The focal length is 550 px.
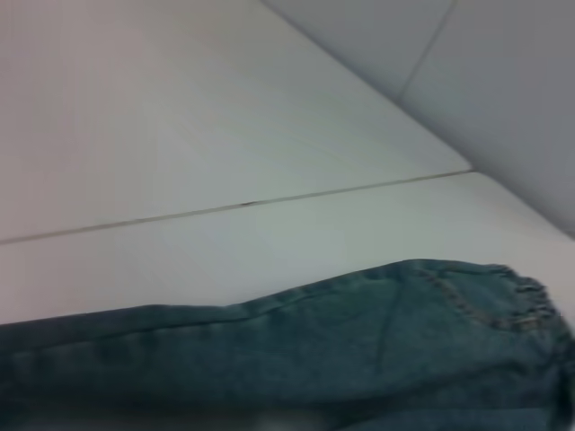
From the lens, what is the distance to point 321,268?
18.21 inches

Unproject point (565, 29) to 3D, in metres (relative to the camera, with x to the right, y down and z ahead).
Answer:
(0.379, -0.254, 0.736)

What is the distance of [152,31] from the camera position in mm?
745

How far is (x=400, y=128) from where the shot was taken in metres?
0.83

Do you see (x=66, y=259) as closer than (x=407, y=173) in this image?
Yes

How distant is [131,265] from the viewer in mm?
376

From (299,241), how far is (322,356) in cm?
13.9

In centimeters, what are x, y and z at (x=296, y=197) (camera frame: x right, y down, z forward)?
(1.5, -2.1, 54.0)

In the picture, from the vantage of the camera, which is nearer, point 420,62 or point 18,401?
point 18,401

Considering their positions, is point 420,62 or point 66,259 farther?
point 420,62

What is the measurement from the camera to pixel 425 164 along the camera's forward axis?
2.471 ft

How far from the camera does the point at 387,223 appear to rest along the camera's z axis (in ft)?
1.88

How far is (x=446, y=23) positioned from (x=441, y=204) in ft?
1.12

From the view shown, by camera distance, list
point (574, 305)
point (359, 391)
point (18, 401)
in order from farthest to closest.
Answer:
point (574, 305) → point (359, 391) → point (18, 401)

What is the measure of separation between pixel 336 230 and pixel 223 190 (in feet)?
0.37

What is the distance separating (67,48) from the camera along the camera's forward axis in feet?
1.98

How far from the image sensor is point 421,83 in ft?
2.94

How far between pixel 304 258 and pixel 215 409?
181mm

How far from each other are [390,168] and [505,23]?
0.30 metres

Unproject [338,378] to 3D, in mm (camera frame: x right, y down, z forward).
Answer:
(37, 103, 356)

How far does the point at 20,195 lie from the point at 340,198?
309mm

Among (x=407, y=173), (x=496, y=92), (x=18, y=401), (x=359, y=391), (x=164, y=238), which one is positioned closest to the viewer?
(x=18, y=401)

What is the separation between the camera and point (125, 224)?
0.41m
